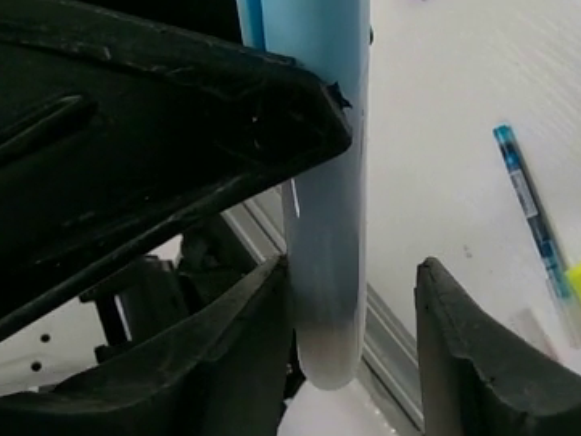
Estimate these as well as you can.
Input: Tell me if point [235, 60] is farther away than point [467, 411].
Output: Yes.
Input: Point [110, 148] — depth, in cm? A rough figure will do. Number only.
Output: 10
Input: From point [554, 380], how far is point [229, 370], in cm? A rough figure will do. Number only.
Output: 4
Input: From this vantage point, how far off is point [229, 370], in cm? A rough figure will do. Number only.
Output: 9
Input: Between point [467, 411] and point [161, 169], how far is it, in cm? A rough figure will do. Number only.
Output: 6
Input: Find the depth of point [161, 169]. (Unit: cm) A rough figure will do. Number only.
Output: 10
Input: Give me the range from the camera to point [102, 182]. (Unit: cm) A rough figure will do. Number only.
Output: 10
